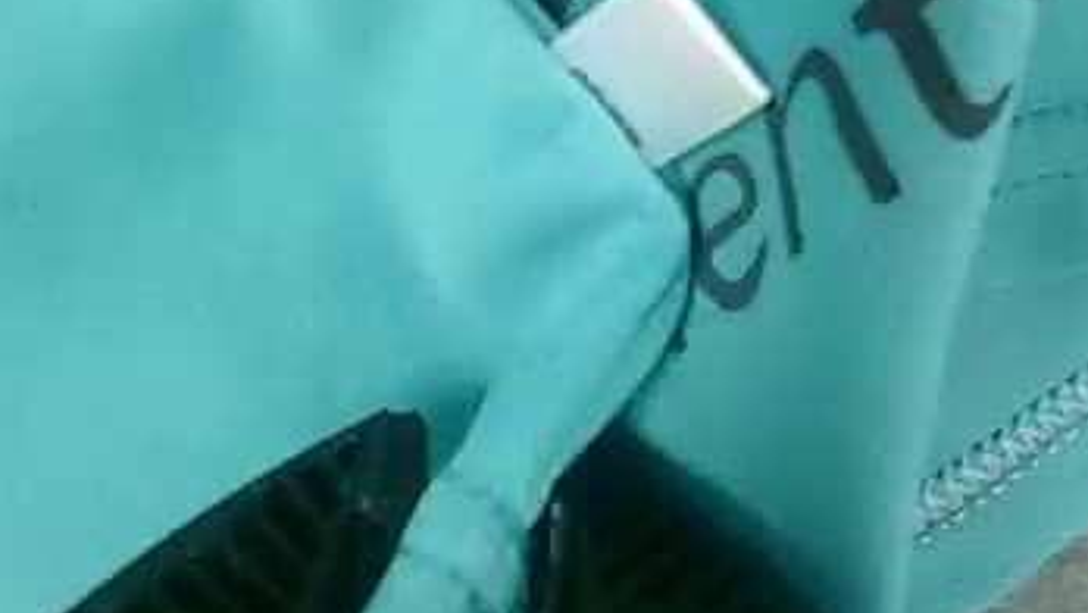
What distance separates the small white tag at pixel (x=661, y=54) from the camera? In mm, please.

121

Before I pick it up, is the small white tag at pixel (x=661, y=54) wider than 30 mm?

Nope

